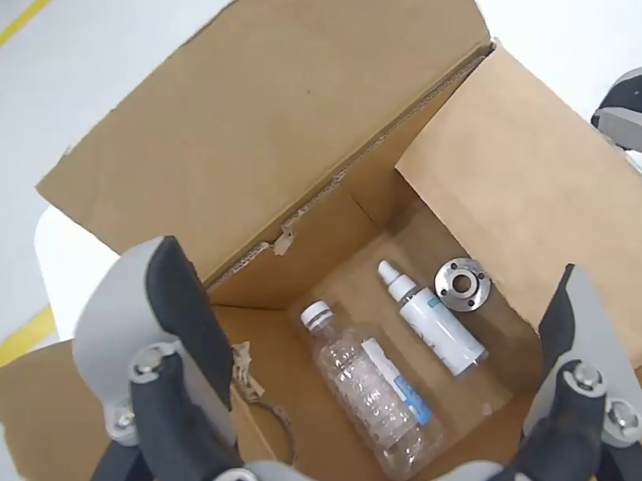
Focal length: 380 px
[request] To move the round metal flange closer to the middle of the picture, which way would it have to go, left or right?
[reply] left
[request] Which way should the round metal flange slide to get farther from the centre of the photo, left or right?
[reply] right
